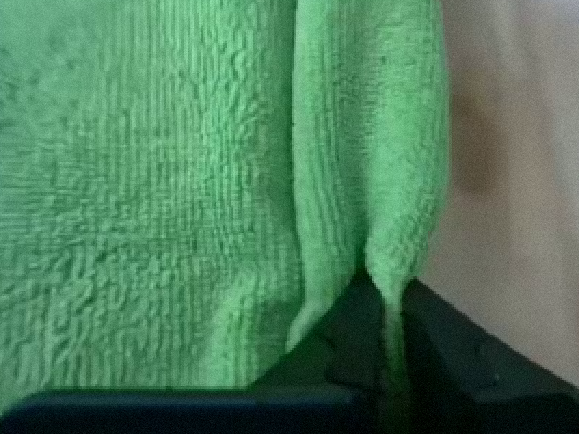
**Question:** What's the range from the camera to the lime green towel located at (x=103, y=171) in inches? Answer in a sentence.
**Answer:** The camera is separated from the lime green towel located at (x=103, y=171) by 4.5 inches.

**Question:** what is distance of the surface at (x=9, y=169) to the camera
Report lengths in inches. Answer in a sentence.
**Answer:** The camera sees the surface at (x=9, y=169) at a depth of 4.5 inches.

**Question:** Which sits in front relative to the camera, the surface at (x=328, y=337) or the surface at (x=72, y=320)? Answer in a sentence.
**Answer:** The surface at (x=328, y=337) and the surface at (x=72, y=320) differ in depth, and the closer of them is the surface at (x=328, y=337).

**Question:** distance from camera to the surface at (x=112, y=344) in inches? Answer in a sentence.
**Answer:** The distance between the lens and the surface at (x=112, y=344) is 4.1 inches.

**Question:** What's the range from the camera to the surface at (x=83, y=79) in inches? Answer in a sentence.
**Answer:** The distance from the camera to the surface at (x=83, y=79) is 4.8 inches.

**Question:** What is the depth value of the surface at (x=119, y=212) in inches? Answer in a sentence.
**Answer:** From the lens, the surface at (x=119, y=212) is about 4.4 inches away.

